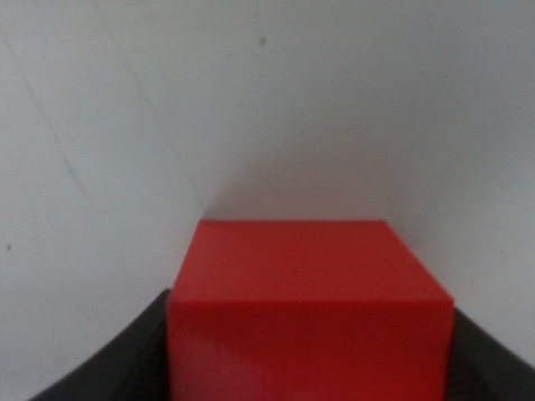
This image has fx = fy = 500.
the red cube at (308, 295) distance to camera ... 3.8 inches
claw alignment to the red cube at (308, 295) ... right by 0.0 inches, up by 0.8 inches
